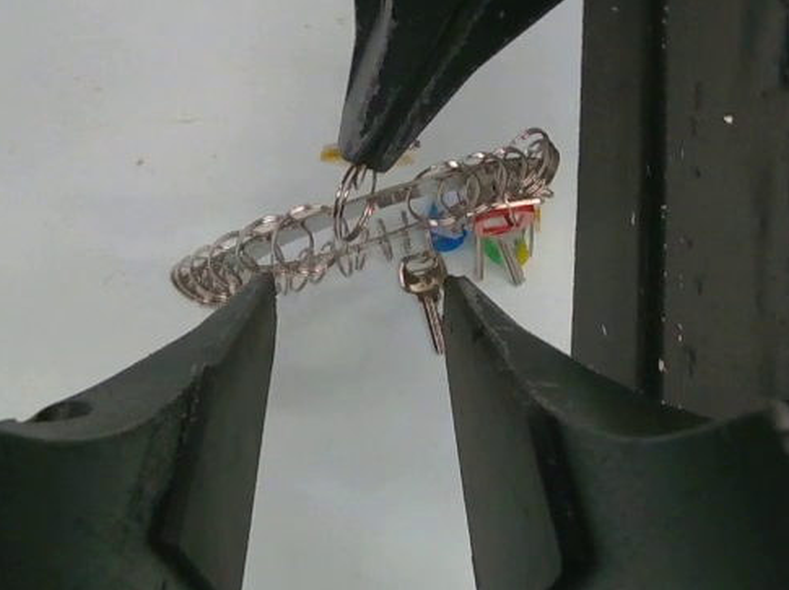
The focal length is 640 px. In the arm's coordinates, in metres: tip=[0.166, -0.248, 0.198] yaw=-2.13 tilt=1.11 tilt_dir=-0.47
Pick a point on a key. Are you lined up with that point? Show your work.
Key: at (422, 270)
Going straight down, the gripper lands at: (425, 321)
Gap right in the picture ≈ -0.001 m
Gap up in the picture ≈ 0.026 m
Picture right, in the arm's axes = (cos(yaw), sin(yaw)) = (cos(-2.13), sin(-2.13)) = (-0.531, -0.848)
Picture up, in the arm's axes = (-sin(yaw), cos(yaw)) = (0.848, -0.531)
Move = gap right · picture right + gap up · picture up = -0.001 · (-0.531, -0.848) + 0.026 · (0.848, -0.531) = (0.023, -0.013) m
Goal = tip + move = (0.166, -0.248) + (0.023, -0.013) = (0.189, -0.261) m
Length of the move = √(0.023² + (-0.013)²) = 0.026 m
Lined up (within 0.02 m)? 0.026 ≥ 0.02, so no
